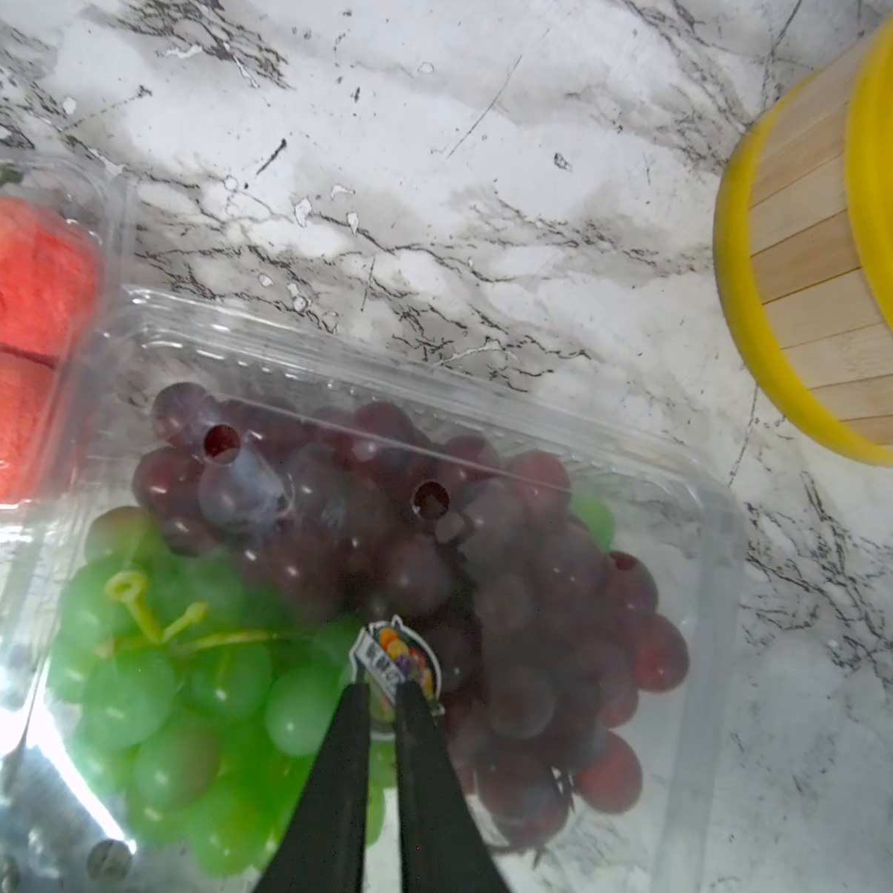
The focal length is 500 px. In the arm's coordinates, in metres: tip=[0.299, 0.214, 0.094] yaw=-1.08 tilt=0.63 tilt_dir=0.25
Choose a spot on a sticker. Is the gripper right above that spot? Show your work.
Sticker: pixel (397, 657)
Going straight down, the gripper lands at: (381, 700)
Gap right in the image ≈ 0.003 m
Gap up in the image ≈ 0.008 m
Image right, in the arm's axes = (cos(yaw), sin(yaw)) = (cos(-1.08), sin(-1.08)) = (0.471, -0.882)
Image up, in the arm's axes = (-sin(yaw), cos(yaw)) = (0.882, 0.471)
Move = gap right · image right + gap up · image up = 0.003 · (0.471, -0.882) + 0.008 · (0.882, 0.471) = (0.008, 0.001) m
Target = tip + move = (0.299, 0.214) + (0.008, 0.001) = (0.307, 0.215) m
Distance to move = √(0.008² + 0.001²) = 0.008 m
Lined up (within 0.02 m)? 0.008 < 0.02, so yes
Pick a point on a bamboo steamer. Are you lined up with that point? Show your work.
Bamboo steamer: pixel (811, 311)
Going straight down, the gripper lands at: (381, 700)
Gap right in the image ≈ 0.165 m
Gap up in the image ≈ 0.106 m
Image right, in the arm's axes = (cos(yaw), sin(yaw)) = (cos(-1.08), sin(-1.08)) = (0.471, -0.882)
Image up, in the arm's axes = (-sin(yaw), cos(yaw)) = (0.882, 0.471)
Move = gap right · image right + gap up · image up = 0.165 · (0.471, -0.882) + 0.106 · (0.882, 0.471) = (0.171, -0.096) m
Target = tip + move = (0.299, 0.214) + (0.171, -0.096) = (0.470, 0.118) m
Distance to move = √(0.171² + (-0.096)²) = 0.196 m
Lined up (within 0.02 m)? 0.196 ≥ 0.02, so no
